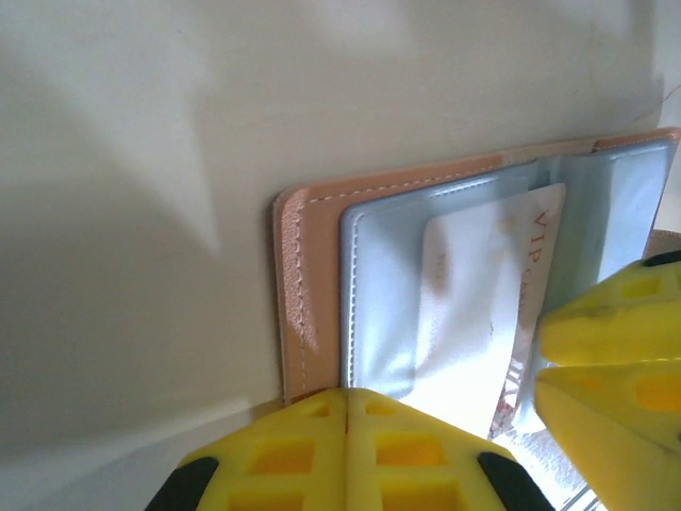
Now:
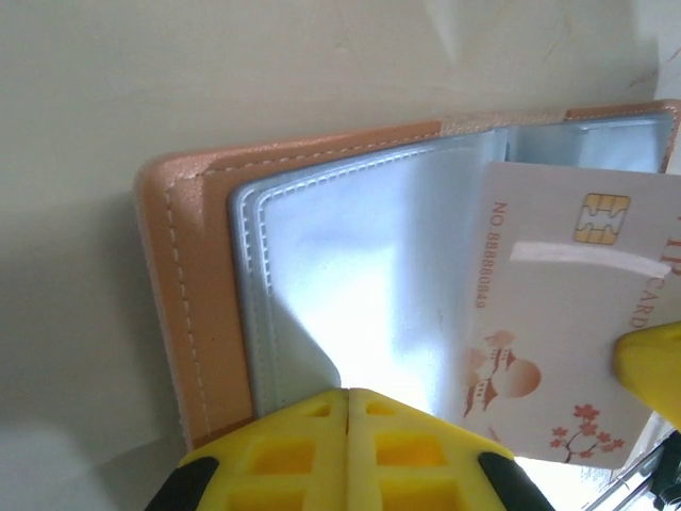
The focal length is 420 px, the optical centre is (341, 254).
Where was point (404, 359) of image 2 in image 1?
[446, 363]
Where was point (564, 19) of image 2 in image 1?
[591, 60]
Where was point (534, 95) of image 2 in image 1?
[563, 126]
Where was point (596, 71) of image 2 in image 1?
[612, 105]
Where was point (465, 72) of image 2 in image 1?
[510, 107]
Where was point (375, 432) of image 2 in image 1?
on the gripper
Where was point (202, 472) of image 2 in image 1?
on the gripper
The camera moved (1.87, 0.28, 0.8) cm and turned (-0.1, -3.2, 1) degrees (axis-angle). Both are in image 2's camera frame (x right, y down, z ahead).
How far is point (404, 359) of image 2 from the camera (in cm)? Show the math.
Match in image 1: (446, 363)
Lens distortion: small
Corrected for the turn = (446, 363) rotated by (0.1, 3.2, -1) degrees = (473, 362)
Parallax in x = 473 − 404 = 69 px
Pixels from centre = 473 − 341 = 132 px
Depth = (focal length × move right − pixels from centre × move ahead) / parallax = (420 × 1.87 − 132 × 0.8) / 69 = (785.4 − 105.6) / 69 = 679.8 / 69 = 9.9 cm
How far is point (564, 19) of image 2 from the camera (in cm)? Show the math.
Match in image 1: (591, 60)
Lens distortion: small
Corrected for the turn = (591, 60) rotated by (0.1, 3.2, -1) degrees = (621, 47)
Parallax in x = 621 − 564 = 57 px
Pixels from centre = 621 − 341 = 280 px
Depth = (focal length × move right − pixels from centre × move ahead) / parallax = (420 × 1.87 − 280 × 0.8) / 57 = (785.4 − 224) / 57 = 561.4 / 57 = 9.8 cm
